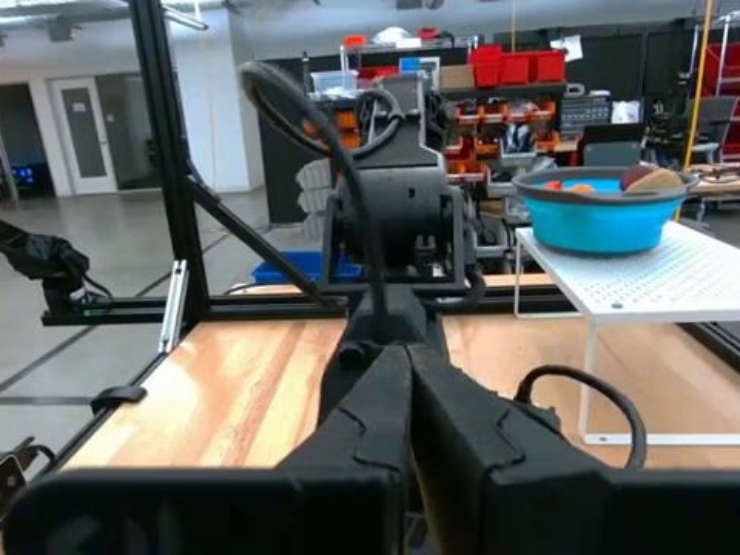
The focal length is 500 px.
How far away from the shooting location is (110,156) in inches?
194.36

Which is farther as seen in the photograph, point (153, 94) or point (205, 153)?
point (205, 153)

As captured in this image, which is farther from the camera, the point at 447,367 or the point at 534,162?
the point at 534,162

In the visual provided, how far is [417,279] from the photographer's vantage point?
0.890 ft

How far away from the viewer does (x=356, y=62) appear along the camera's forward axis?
11.758 ft

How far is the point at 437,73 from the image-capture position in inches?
88.83

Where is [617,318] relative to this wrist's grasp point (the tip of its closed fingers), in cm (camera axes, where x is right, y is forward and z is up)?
(20.3, 31.9, -1.6)

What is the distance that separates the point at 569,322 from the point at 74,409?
2.12 meters

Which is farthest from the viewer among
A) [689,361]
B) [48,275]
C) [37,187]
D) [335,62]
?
[37,187]

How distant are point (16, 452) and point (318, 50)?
4.87 meters

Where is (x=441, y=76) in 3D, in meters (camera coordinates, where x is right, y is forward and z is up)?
(0.311, 2.186, 0.877)

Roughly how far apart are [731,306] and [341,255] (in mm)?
351

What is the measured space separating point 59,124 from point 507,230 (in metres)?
4.60

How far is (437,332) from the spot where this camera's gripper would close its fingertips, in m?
0.16

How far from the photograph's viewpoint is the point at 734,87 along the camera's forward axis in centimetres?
393.9

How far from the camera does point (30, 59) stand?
15.072 ft

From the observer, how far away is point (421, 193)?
10.86 inches

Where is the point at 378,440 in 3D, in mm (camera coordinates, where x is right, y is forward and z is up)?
(1, 64, -21)

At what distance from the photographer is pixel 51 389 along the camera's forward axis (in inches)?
89.36

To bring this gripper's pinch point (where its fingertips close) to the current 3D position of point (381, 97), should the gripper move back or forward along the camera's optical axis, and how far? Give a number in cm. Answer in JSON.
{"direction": "forward", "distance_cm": 29.5}

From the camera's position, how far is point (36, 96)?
15.340 feet

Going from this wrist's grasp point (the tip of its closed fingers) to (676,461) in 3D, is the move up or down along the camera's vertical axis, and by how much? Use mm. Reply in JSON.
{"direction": "down", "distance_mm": 144}

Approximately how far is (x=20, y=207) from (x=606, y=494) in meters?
6.00

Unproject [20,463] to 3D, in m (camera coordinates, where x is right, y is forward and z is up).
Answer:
(-0.314, 0.433, -0.167)

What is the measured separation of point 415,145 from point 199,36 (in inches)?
206.28

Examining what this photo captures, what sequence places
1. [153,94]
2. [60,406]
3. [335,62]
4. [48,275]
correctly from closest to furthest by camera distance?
[153,94] → [48,275] → [60,406] → [335,62]
